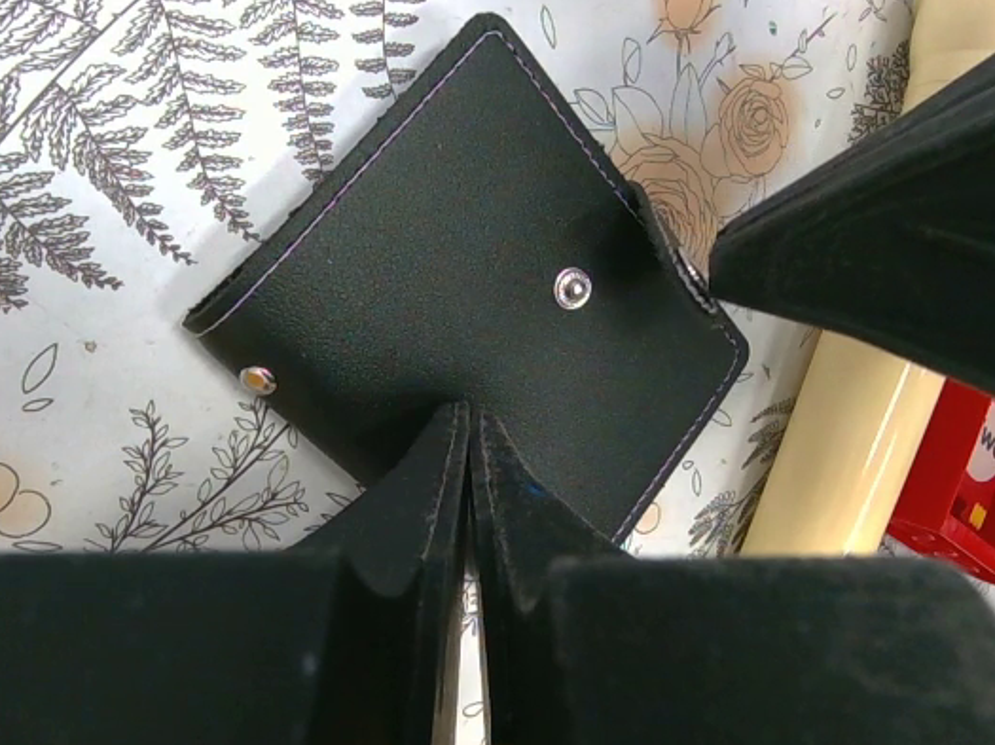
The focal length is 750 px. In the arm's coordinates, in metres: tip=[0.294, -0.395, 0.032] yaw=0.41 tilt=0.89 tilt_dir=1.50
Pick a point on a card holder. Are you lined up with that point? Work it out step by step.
Card holder: at (476, 258)
Spot straight below the gripper: (433, 412)
Gap right in the image ≈ 0.002 m
Gap up in the image ≈ 0.034 m
Image right, in the arm's axes = (cos(yaw), sin(yaw)) = (cos(0.41), sin(0.41)) = (0.917, 0.399)
Image up, in the arm's axes = (-sin(yaw), cos(yaw)) = (-0.399, 0.917)
Move = gap right * image right + gap up * image up = 0.002 * (0.917, 0.399) + 0.034 * (-0.399, 0.917) = (-0.012, 0.032) m
New position = tip + move = (0.294, -0.395) + (-0.012, 0.032) = (0.282, -0.363) m
Length of the move = sqrt((-0.012)^2 + 0.032^2) = 0.034 m
Lined up (within 0.02 m)? 0.034 >= 0.02, so no
